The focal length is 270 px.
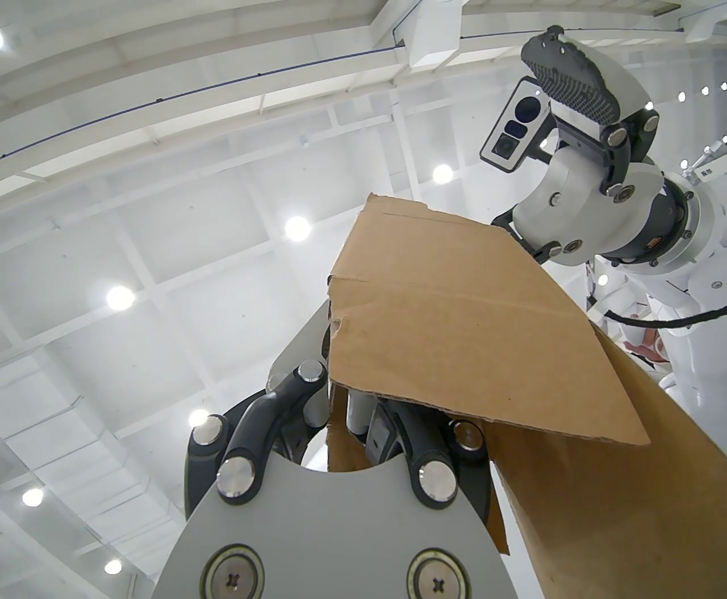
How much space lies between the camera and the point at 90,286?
3100mm

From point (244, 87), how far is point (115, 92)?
1.192 m

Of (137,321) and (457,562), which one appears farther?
(137,321)

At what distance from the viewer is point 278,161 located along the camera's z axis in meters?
2.924

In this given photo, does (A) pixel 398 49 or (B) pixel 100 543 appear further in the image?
(B) pixel 100 543

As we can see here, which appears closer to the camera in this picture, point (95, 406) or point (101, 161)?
point (101, 161)

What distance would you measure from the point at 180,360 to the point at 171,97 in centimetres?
298.6

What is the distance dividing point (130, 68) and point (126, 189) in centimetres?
111.4

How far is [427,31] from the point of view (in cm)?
235.8

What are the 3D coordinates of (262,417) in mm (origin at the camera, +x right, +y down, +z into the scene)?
(-23, 35, 74)

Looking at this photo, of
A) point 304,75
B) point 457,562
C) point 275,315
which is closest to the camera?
point 457,562

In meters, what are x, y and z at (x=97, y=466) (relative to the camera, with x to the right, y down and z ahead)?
(-3.716, 2.666, 3.880)

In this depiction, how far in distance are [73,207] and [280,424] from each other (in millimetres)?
4045

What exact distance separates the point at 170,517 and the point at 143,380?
8.543 ft

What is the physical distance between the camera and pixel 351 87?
2753mm

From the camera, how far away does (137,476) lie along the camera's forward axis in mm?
4078

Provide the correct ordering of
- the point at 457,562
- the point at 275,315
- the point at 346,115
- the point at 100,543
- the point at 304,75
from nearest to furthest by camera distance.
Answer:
the point at 457,562 < the point at 304,75 < the point at 346,115 < the point at 275,315 < the point at 100,543

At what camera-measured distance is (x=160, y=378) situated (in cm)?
366.5

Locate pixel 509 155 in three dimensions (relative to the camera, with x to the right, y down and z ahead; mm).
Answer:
(134, -110, 220)

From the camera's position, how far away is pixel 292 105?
2734mm

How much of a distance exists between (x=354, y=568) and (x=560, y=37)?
19.5 centimetres

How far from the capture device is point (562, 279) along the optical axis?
3777 mm

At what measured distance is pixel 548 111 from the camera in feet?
0.620
